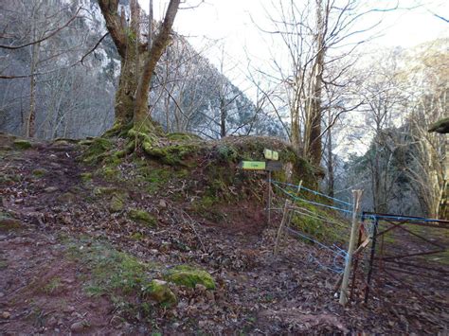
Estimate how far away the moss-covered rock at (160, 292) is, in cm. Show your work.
Endpoints: (144, 293), (175, 293)
Physical size ≈ 31.1 cm
Size in the image = 175 − 144 = 31 px
Focal length ≈ 290 px
Distance from the camera = focal length × physical size ÷ size in the image = 290 × 31.1 ÷ 31 = 290.9 cm
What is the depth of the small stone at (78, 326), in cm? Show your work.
Endpoints: (70, 328), (86, 324)
Physical size ≈ 14.4 cm
Size in the image = √((86 − 70)² + (328 − 324)²) = 16 px
Distance from the camera = focal length × physical size ÷ size in the image = 290 × 14.4 ÷ 16 = 261.0 cm
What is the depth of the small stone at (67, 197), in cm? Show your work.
Endpoints: (57, 199), (75, 195)
Physical size ≈ 29.2 cm
Size in the image = √((75 − 57)² + (199 − 195)²) = 18 px
Distance from the camera = focal length × physical size ÷ size in the image = 290 × 29.2 ÷ 18 = 470.4 cm
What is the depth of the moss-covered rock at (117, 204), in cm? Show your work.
Endpoints: (116, 194), (116, 212)
Physical size ≈ 29.5 cm
Size in the image = 212 − 194 = 18 px
Distance from the camera = focal length × physical size ÷ size in the image = 290 × 29.5 ÷ 18 = 475.3 cm
